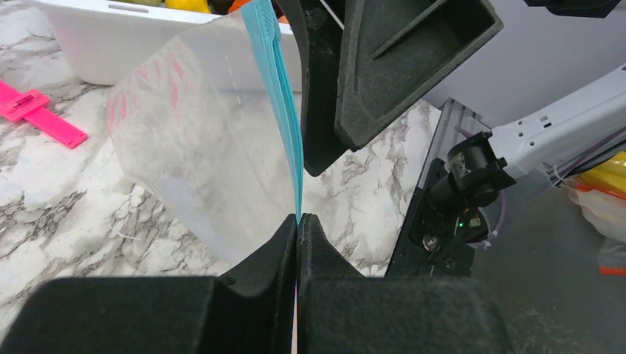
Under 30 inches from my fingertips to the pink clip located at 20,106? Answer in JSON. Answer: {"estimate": true}
